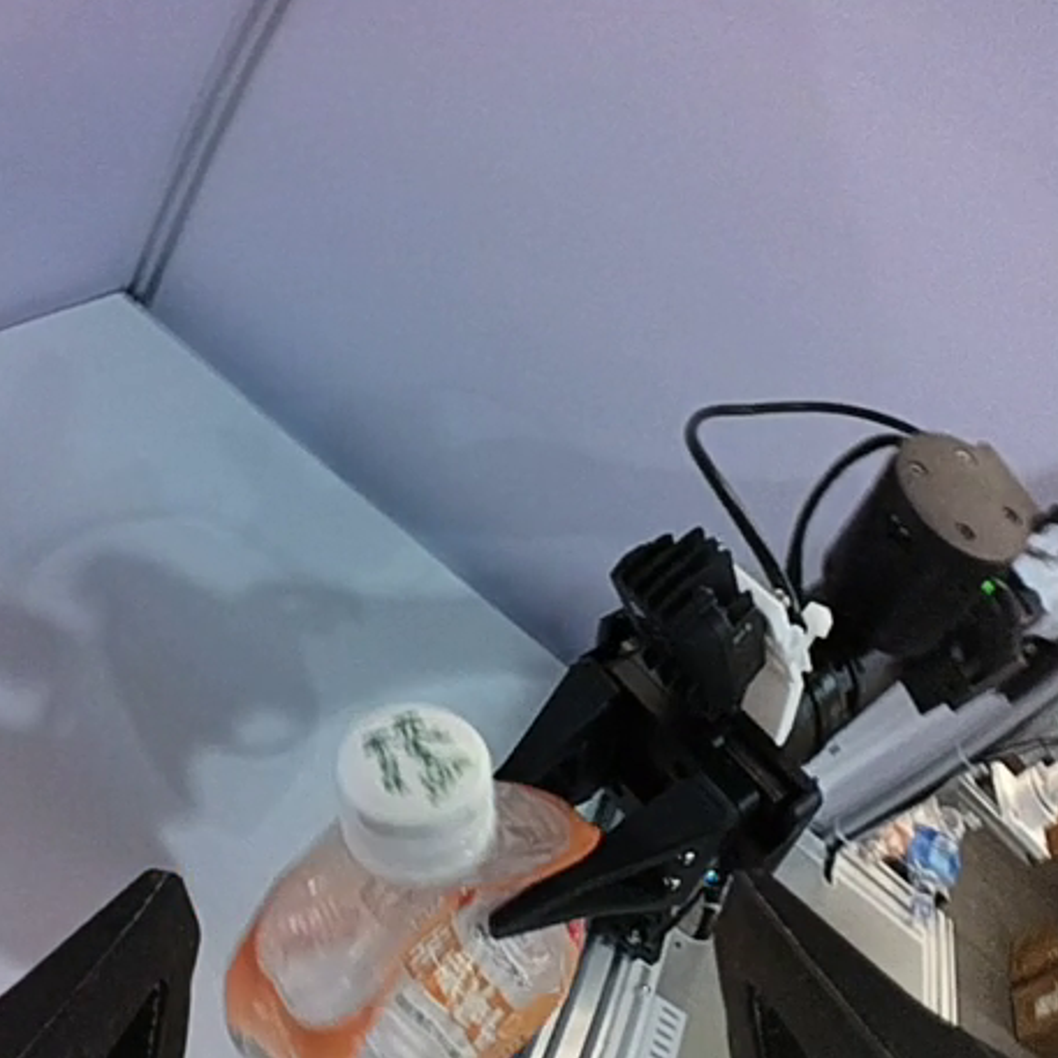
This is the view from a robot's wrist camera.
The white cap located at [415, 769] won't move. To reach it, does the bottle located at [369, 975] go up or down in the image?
up

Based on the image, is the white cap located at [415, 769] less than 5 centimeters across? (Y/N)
Y

